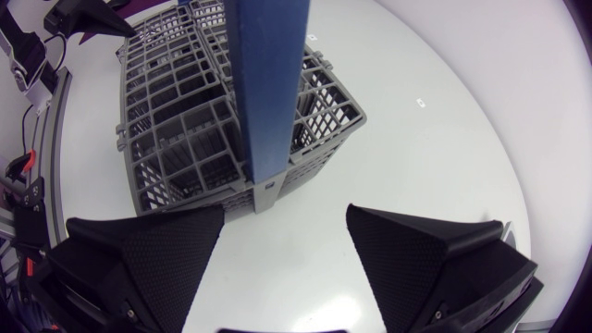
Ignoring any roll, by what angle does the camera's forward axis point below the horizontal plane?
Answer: 67 degrees
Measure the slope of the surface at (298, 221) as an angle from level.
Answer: 0 degrees
